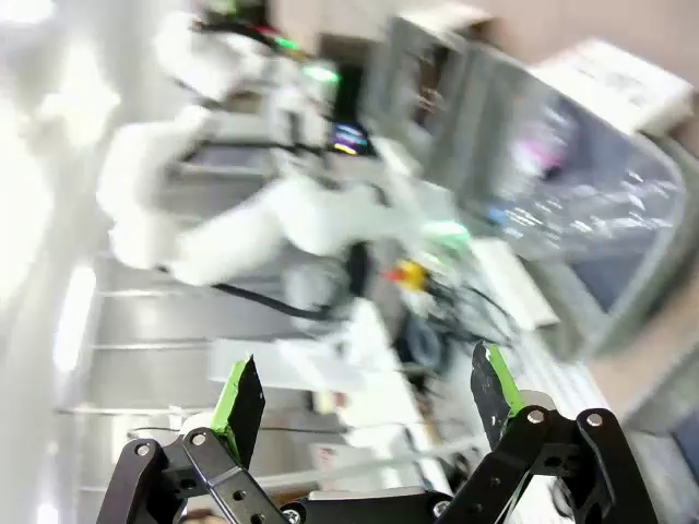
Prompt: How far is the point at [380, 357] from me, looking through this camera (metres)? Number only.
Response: 1.09

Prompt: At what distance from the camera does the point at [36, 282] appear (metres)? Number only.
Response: 2.10

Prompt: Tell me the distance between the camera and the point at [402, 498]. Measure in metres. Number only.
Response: 0.09

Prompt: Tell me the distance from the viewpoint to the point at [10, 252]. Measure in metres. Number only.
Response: 1.74

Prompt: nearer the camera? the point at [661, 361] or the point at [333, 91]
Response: point at [661, 361]

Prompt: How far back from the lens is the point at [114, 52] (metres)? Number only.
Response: 3.25

